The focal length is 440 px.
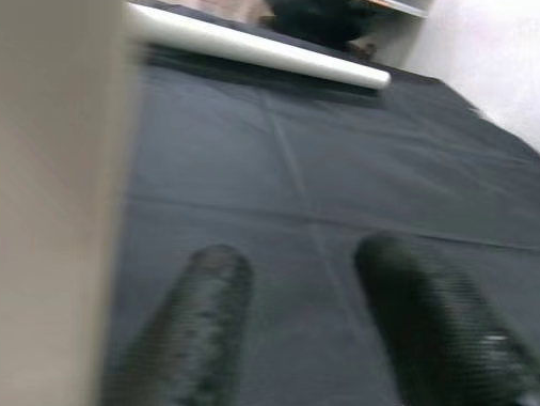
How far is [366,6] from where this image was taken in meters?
0.925

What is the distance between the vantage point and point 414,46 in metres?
0.993

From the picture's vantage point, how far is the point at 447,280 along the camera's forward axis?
7.4 centimetres

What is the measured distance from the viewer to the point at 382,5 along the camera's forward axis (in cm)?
91.8

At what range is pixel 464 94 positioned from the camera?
85.0 centimetres

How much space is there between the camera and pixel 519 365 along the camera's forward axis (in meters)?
0.059

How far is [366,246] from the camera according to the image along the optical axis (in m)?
0.099
